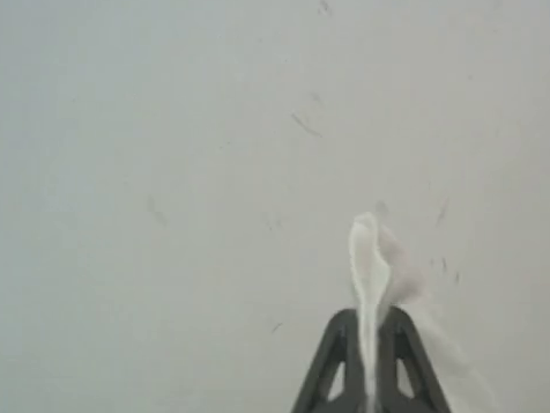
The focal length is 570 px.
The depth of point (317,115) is 49.7 cm.
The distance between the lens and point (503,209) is 54.3 cm.
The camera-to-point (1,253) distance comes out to 50.2 cm.
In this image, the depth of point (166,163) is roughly 49.5 cm.
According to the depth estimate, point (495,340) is 58.4 cm from the camera.
